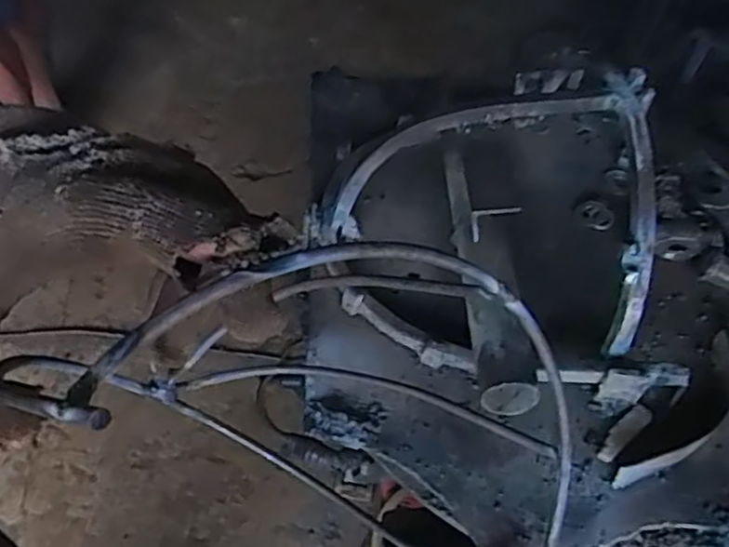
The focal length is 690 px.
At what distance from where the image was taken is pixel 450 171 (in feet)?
1.622

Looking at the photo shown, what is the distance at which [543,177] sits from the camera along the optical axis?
54.6cm

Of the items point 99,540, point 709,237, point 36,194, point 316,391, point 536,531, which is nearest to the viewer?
point 36,194

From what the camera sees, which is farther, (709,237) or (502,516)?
(709,237)

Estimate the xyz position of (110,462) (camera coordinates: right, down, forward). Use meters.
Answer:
(-0.460, 0.342, 1.253)

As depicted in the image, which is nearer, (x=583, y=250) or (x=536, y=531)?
(x=536, y=531)

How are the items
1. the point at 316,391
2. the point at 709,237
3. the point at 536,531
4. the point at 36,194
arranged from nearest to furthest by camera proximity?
1. the point at 36,194
2. the point at 536,531
3. the point at 316,391
4. the point at 709,237

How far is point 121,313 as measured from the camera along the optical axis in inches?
56.90

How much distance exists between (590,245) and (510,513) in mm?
222

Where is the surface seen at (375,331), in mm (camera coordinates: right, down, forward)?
(7, 36, 430)

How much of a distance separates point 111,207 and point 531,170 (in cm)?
41.7

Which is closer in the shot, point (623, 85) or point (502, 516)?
point (502, 516)

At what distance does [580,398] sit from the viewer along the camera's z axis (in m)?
0.413

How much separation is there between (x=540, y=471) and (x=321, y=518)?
89.2 centimetres

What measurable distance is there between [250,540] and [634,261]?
3.236 feet

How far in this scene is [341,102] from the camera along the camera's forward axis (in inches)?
22.86

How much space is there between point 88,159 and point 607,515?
1.005ft

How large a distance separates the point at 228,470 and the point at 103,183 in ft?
3.708

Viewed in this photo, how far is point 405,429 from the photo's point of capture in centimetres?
38.9

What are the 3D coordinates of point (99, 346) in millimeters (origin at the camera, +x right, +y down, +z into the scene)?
(-536, 147, 1400)

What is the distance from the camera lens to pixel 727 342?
43.7cm

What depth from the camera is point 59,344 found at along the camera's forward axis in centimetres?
140.6

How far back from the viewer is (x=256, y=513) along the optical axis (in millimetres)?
1207
